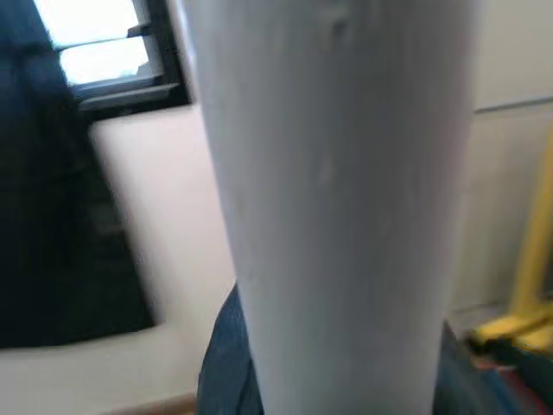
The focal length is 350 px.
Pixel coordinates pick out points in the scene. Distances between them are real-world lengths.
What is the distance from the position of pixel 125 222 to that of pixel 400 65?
75.1 cm

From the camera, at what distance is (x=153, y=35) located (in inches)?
24.72

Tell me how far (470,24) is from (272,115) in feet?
0.082

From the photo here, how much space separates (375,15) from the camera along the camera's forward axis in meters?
0.034

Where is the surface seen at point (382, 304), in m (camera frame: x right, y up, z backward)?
(0.015, -0.014, -0.049)

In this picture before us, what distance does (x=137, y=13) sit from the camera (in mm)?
617

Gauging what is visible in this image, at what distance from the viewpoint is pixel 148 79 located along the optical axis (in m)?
0.663

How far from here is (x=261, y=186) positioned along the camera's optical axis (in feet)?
0.147

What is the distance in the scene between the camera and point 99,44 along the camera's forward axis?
632mm

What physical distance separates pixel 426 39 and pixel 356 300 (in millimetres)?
33

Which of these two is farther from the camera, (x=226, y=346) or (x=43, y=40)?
(x=43, y=40)

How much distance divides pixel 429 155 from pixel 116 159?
2.388 ft

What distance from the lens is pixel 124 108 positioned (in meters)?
0.657

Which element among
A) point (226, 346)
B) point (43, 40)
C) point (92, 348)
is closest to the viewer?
point (226, 346)

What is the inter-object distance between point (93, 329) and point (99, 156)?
396 mm

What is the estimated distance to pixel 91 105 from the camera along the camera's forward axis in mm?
632

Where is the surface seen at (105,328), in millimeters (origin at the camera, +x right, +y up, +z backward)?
(-381, -280, -777)

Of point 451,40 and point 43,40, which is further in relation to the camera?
point 43,40

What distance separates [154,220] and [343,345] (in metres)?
0.747

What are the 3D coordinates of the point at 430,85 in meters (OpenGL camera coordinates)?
(0.017, 0.013, -0.038)

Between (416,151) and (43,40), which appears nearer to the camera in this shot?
(416,151)

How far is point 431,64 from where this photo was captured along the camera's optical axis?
0.037 m

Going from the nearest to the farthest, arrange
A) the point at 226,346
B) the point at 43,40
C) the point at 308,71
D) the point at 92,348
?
the point at 308,71
the point at 226,346
the point at 43,40
the point at 92,348
